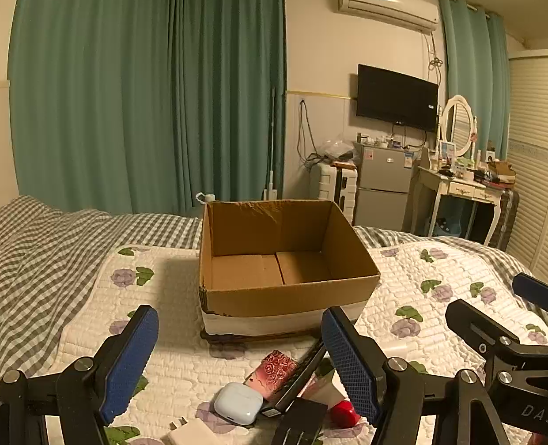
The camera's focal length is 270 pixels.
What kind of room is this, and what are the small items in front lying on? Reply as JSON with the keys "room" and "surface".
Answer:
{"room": "bedroom", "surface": "white quilted bedspread with a floral pattern"}
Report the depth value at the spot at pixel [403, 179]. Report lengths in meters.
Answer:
1.76 meters
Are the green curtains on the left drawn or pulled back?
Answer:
The green curtains on the left are drawn shut.
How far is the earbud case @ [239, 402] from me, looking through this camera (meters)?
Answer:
0.24 meters
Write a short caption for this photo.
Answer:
Robot grippers facing an open cardboard box
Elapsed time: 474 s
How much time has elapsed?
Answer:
474 seconds
